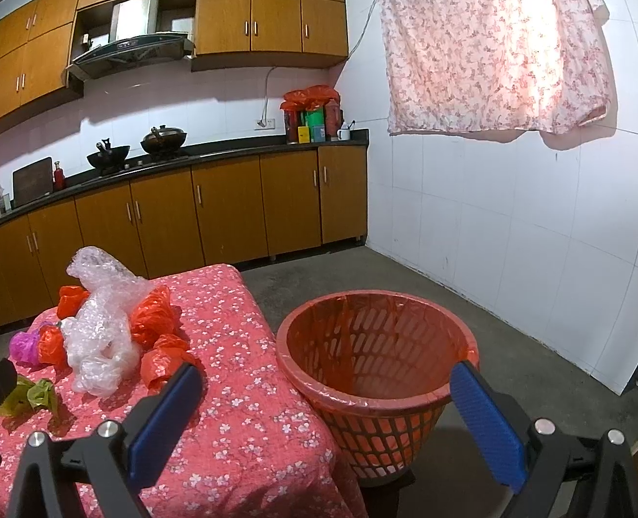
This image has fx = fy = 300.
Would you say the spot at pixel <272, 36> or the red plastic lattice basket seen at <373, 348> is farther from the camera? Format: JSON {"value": "spot at pixel <272, 36>"}
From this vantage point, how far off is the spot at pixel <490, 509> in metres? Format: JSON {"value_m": 0.423}
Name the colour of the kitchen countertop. Black
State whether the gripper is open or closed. The gripper is open.
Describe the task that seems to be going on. Putting plastic bags into a basket
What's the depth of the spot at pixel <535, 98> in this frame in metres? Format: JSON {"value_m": 0.808}
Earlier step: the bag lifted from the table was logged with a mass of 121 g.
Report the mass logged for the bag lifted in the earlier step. 121 g
